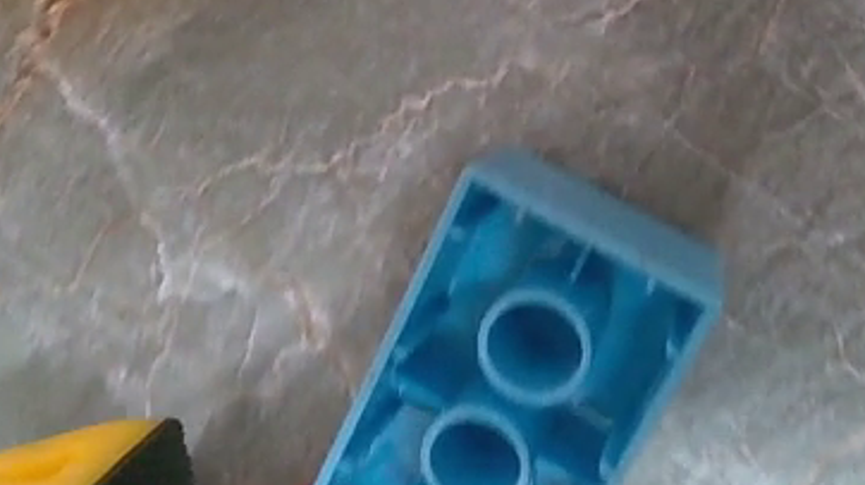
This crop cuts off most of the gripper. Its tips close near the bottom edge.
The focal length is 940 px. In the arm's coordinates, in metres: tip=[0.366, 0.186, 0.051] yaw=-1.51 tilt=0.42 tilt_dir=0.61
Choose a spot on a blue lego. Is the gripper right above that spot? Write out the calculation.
Blue lego: pixel (555, 311)
Where the gripper would land: (588, 406)
Offset right in the image ≈ -0.005 m
Offset up in the image ≈ 0.010 m
Image right, in the arm's axes = (cos(yaw), sin(yaw)) = (cos(-1.51), sin(-1.51)) = (0.061, -0.998)
Image up, in the arm's axes = (-sin(yaw), cos(yaw)) = (0.998, 0.061)
Move = offset right × image right + offset up × image up = -0.005 × (0.061, -0.998) + 0.010 × (0.998, 0.061) = (0.010, 0.006) m
Goal = tip + move = (0.366, 0.186) + (0.010, 0.006) = (0.376, 0.192) m
Length of the move = √(0.010² + 0.006²) = 0.012 m
Lined up (within 0.02 m)? 0.012 < 0.02, so yes
